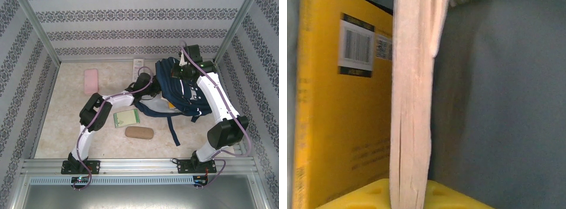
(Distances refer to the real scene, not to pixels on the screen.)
Compute the norm of the vector from pixel (416, 43) to pixel (452, 203). 0.049 m.
Can you tell how far pixel (399, 45) is from the camera? 0.066 m.
what is distance of pixel (423, 99) to the camera 0.067 m.
